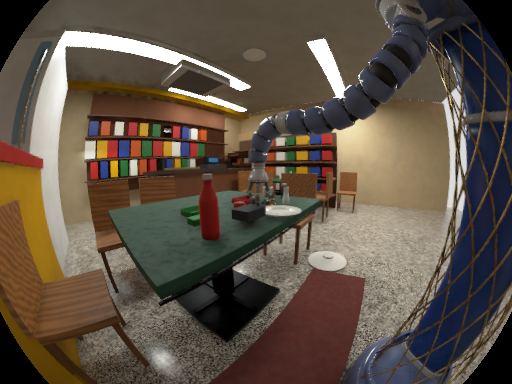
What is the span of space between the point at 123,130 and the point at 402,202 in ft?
24.685

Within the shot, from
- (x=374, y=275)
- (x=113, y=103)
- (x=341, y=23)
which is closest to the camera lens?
(x=374, y=275)

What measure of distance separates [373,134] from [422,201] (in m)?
2.508

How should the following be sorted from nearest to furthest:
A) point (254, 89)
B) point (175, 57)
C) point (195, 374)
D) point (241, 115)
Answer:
point (195, 374)
point (175, 57)
point (254, 89)
point (241, 115)

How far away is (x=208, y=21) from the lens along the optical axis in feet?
4.951

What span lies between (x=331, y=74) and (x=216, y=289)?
4176 mm

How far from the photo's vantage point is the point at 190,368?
501 millimetres

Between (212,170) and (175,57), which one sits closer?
(175,57)

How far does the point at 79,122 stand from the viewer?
84.13 inches

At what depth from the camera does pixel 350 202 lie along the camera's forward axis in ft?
15.285

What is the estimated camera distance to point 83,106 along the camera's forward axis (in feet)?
6.941

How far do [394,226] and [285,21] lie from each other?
154.16 inches

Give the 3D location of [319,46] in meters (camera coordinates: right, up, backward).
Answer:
(1.058, 2.425, -1.960)

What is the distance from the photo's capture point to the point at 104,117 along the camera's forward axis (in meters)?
2.488

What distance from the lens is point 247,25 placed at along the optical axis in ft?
5.526

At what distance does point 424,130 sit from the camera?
2.933 meters

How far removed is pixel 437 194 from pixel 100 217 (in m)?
7.017

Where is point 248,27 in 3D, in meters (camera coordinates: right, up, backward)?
(-0.115, 2.514, -1.733)

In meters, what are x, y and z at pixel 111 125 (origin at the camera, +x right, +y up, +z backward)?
(-3.409, 1.569, -2.770)

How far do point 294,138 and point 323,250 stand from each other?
3118 mm

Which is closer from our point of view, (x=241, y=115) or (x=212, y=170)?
(x=212, y=170)

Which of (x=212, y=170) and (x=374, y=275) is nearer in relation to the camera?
(x=374, y=275)

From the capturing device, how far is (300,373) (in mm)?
484
